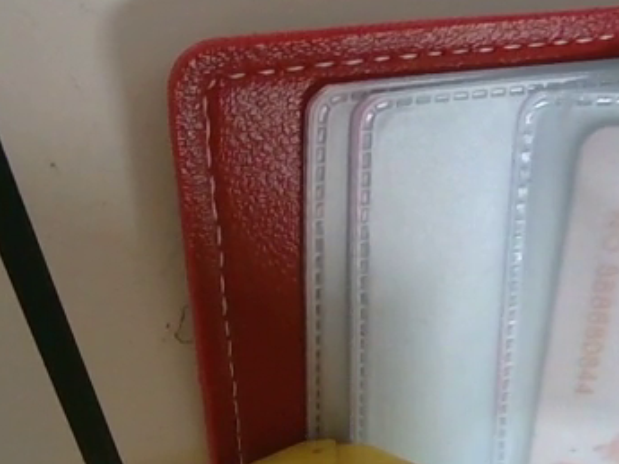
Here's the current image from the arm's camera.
**Question:** How far away from the viewer does the spot at pixel (246, 362) sit? Report lengths in cm.
**Answer:** 8.2

**Question:** Need depth of the spot at pixel (76, 81) from the camera. Report lengths in cm.
**Answer:** 7.0

**Question:** how far away is the spot at pixel (341, 445) from the camera in this shot
Report lengths in cm.
**Answer:** 8.9

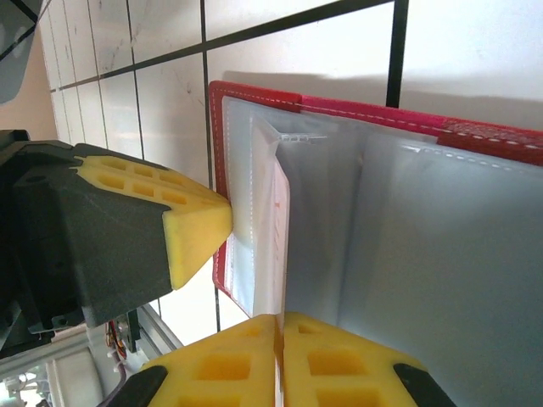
**Question:** How far away from the viewer does the spot at pixel (220, 378) sit? Report lengths in cm.
**Answer:** 7.1

**Question:** Need depth of the spot at pixel (148, 95) from the camera. Report lengths in cm.
**Answer:** 21.7

**Question:** how far away is the spot at pixel (244, 130) from the camera in this shot
Report lengths in cm.
**Answer:** 13.1

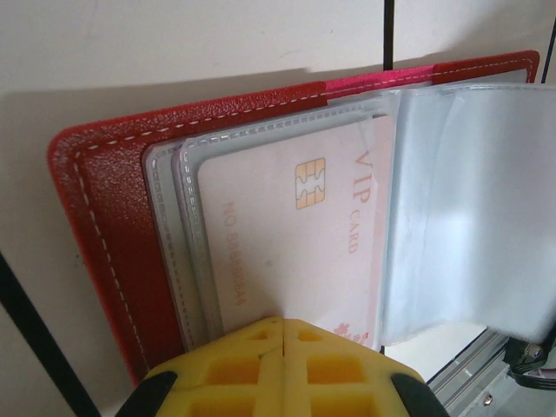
**Question:** How far away from the viewer does the spot at pixel (253, 195) sit? Report lengths in cm.
**Answer:** 7.4

**Question:** Need depth of the spot at pixel (362, 105) from the camera. Report lengths in cm.
**Answer:** 8.5

**Question:** how far away is the spot at pixel (294, 306) from the camera in this shot
Report lengths in cm.
**Answer:** 9.3

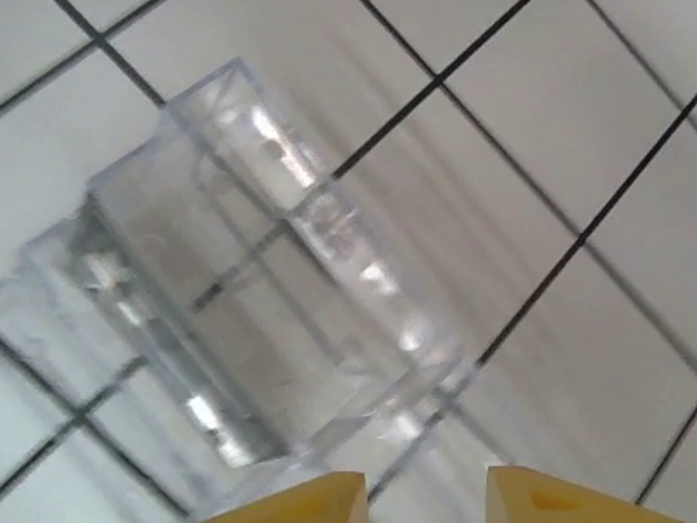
**Question:** How far away from the viewer does the spot at pixel (363, 302) sit? Report lengths in cm.
**Answer:** 28.1

**Question:** Need depth of the spot at pixel (651, 57) from the camera. Report lengths in cm.
**Answer:** 34.3

**Question:** how far away is the spot at pixel (125, 12) from the camera in this shot
Report lengths in cm.
**Answer:** 27.4

